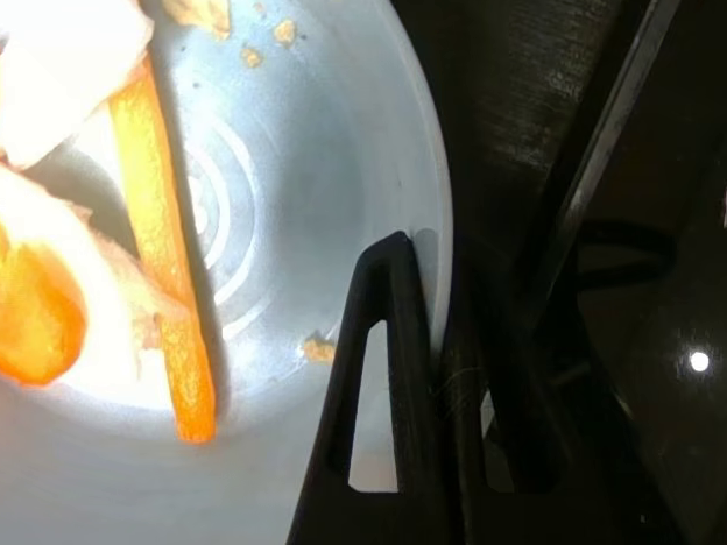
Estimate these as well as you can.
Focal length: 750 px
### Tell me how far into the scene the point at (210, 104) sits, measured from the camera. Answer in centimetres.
15.0 centimetres

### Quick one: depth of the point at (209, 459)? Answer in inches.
6.1 inches

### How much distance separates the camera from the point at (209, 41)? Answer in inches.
5.7 inches

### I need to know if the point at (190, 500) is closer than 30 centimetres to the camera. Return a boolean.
True

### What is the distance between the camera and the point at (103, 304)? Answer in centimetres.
15.0 centimetres

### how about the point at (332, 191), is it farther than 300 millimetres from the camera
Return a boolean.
False

